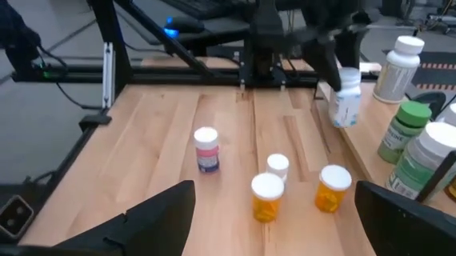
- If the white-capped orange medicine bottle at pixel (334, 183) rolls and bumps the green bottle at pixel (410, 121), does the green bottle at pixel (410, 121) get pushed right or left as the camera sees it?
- right
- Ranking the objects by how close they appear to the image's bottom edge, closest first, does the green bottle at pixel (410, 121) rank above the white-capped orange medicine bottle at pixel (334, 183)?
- no
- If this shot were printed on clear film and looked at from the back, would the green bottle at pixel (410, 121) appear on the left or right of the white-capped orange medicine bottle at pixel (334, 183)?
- left
